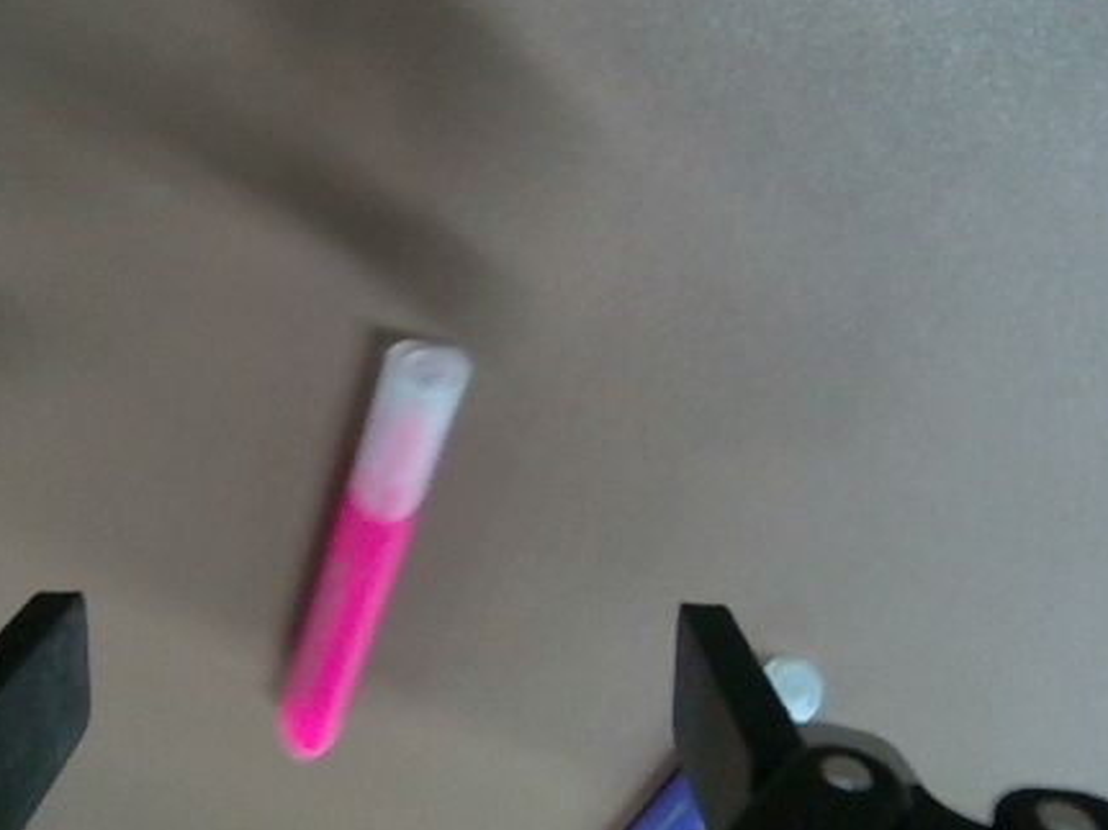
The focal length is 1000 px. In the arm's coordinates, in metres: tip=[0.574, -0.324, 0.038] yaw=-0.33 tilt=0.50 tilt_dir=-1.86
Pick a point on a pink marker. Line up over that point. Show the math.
Pink marker: pixel (422, 376)
Going straight down, the gripper lands at: (387, 484)
Error right in the picture ≈ 0.007 m
Error up in the picture ≈ 0.025 m
Picture right, in the arm's axes = (cos(yaw), sin(yaw)) = (cos(-0.33), sin(-0.33)) = (0.946, -0.324)
Picture up, in the arm's axes = (-sin(yaw), cos(yaw)) = (0.324, 0.946)
Move = error right × picture right + error up × picture up = 0.007 × (0.946, -0.324) + 0.025 × (0.324, 0.946) = (0.015, 0.021) m
Target = tip + move = (0.574, -0.324) + (0.015, 0.021) = (0.589, -0.303) m
Length of the move = √(0.015² + 0.021²) = 0.026 m
Lined up before the move (within 0.02 m)? 0.026 ≥ 0.02, so no
